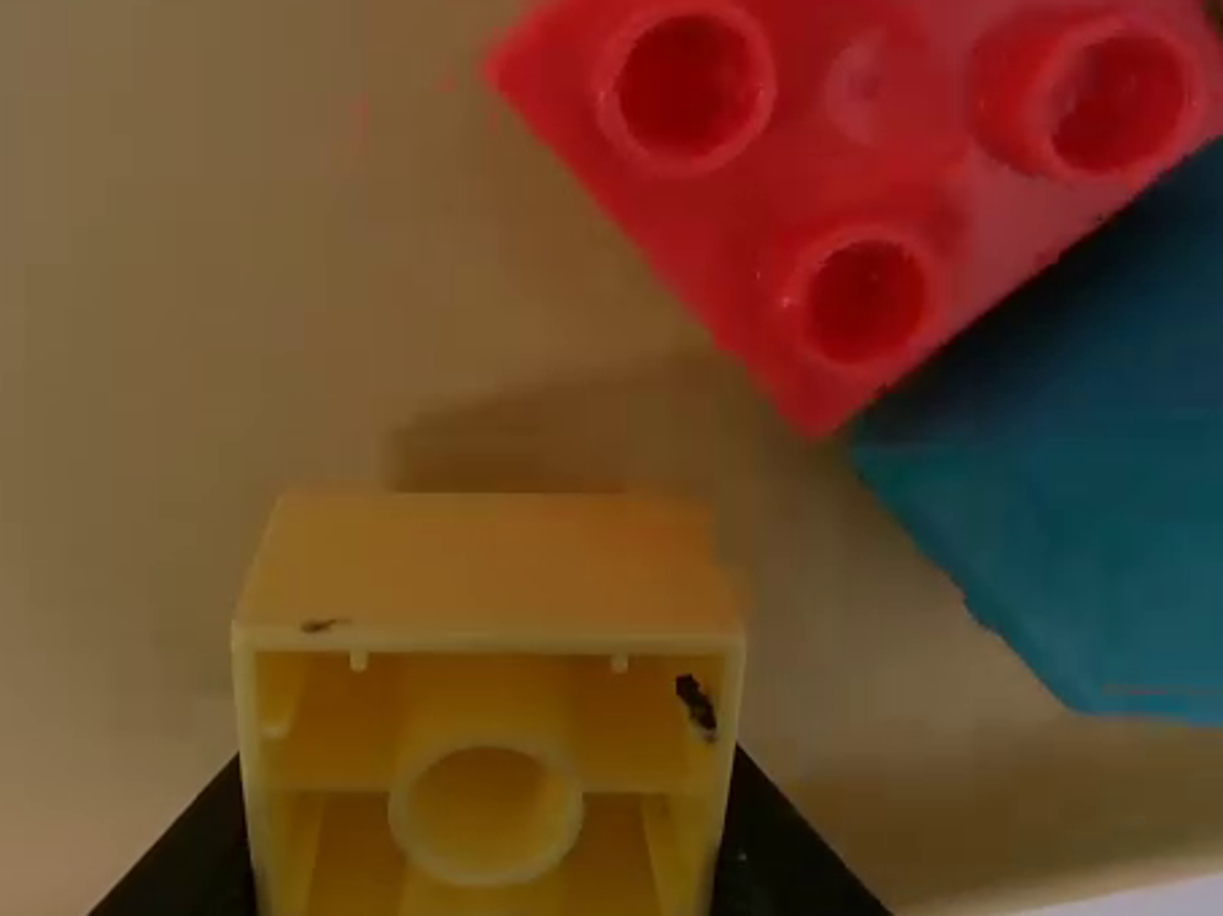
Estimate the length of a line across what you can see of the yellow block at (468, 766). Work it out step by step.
True span ≈ 3.2 cm
Opposite edges: (241, 766), (731, 766)
Apparent span = 731 - 241 = 490 px
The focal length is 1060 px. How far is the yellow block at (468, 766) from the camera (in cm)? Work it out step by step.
Distance = focal length × true span / apparent span = 1060 × 3.2 / 490 = 6.9 cm
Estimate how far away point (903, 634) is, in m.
0.096
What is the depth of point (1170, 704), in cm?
7.6
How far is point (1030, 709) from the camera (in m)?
0.099
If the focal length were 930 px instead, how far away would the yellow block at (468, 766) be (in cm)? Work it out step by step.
Distance = focal length × true span / apparent span = 930 × 3.2 / 490 = 6.1 cm
